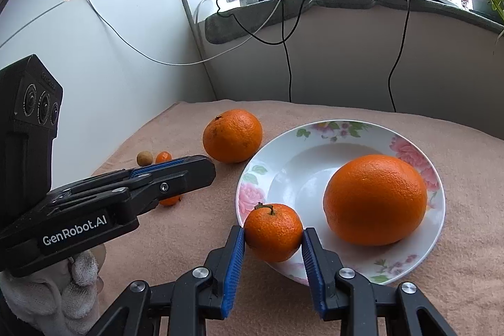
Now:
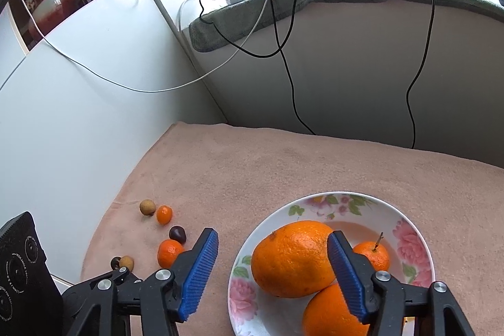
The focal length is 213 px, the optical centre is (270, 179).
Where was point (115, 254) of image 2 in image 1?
hidden
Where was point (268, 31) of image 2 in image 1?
[275, 27]
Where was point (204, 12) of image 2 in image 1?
[220, 10]
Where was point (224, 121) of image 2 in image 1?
hidden
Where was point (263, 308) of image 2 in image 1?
hidden
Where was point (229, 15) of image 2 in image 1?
[245, 12]
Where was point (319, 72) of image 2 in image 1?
[315, 64]
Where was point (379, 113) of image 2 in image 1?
[364, 102]
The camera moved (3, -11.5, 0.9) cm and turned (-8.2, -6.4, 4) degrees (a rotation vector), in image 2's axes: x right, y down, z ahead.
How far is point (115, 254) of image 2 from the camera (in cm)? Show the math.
Match in image 1: hidden, so can't triangulate
Estimated depth ≈ 29.2 cm
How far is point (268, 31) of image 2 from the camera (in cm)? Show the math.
Match in image 1: (275, 27)
Lens distortion: too large to triangulate
Estimated depth ≈ 31.3 cm
